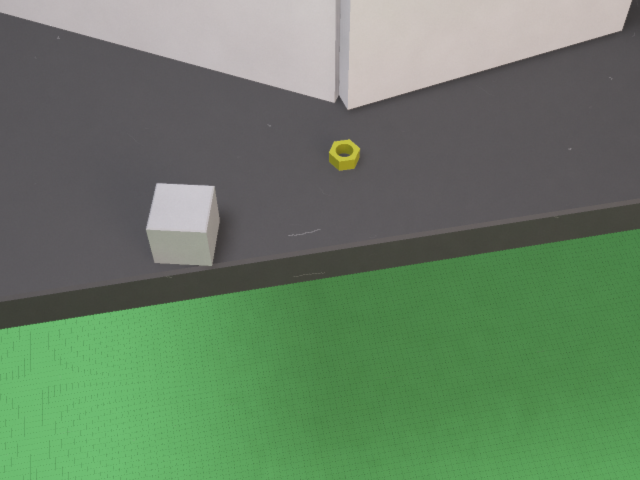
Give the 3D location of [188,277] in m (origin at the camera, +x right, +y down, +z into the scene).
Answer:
(-0.072, 0.021, 0.501)

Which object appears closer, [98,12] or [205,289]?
[205,289]

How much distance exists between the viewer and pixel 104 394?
1488 millimetres

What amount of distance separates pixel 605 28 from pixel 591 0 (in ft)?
0.11

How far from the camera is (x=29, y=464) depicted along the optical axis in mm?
1417

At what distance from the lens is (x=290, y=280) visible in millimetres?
522

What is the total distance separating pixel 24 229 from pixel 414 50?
0.25 m

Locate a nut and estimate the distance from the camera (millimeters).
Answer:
[343,149], 544 millimeters

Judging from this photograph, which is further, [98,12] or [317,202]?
[98,12]

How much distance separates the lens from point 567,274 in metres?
1.62

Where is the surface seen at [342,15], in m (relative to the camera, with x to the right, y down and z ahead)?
(0.013, -0.128, 0.519)

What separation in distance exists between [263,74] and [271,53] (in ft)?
0.07

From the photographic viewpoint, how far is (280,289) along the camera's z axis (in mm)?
1610

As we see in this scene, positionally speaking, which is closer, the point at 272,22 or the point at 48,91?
the point at 272,22

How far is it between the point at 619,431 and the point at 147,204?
3.709ft

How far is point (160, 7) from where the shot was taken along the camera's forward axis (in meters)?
0.56

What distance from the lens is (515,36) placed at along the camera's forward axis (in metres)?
0.57

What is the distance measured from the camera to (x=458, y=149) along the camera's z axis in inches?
21.59
